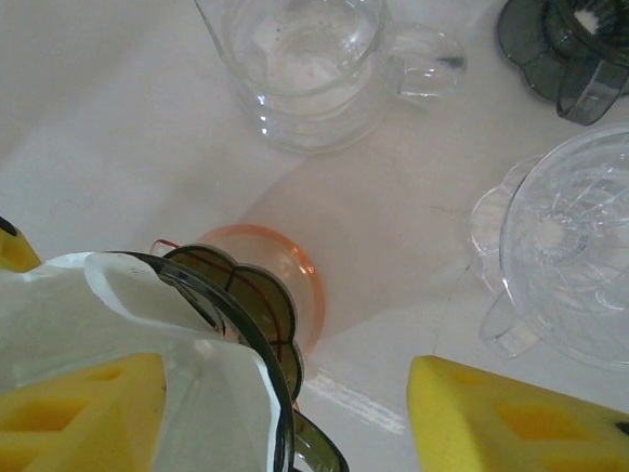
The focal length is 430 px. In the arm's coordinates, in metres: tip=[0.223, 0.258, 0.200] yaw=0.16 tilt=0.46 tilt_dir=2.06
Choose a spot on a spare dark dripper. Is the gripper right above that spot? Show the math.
Spare dark dripper: pixel (575, 28)
Going straight down, the gripper lands at: (330, 264)
Gap right in the picture ≈ 0.108 m
Gap up in the picture ≈ 0.114 m
Picture right, in the arm's axes = (cos(yaw), sin(yaw)) = (cos(0.16), sin(0.16)) = (0.987, 0.159)
Picture up, in the arm's axes = (-sin(yaw), cos(yaw)) = (-0.159, 0.987)
Move = gap right · picture right + gap up · picture up = 0.108 · (0.987, 0.159) + 0.114 · (-0.159, 0.987) = (0.088, 0.130) m
Target = tip + move = (0.223, 0.258) + (0.088, 0.130) = (0.311, 0.388) m
Length of the move = √(0.088² + 0.130²) = 0.157 m
Lined up (within 0.02 m)? 0.157 ≥ 0.02, so no
